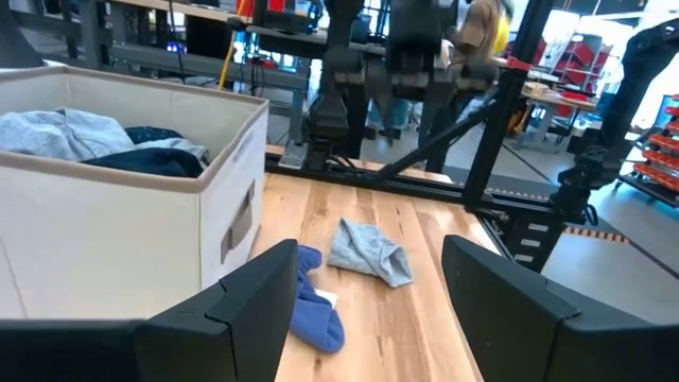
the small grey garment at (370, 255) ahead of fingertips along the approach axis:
36 cm
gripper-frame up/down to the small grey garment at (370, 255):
20 cm down
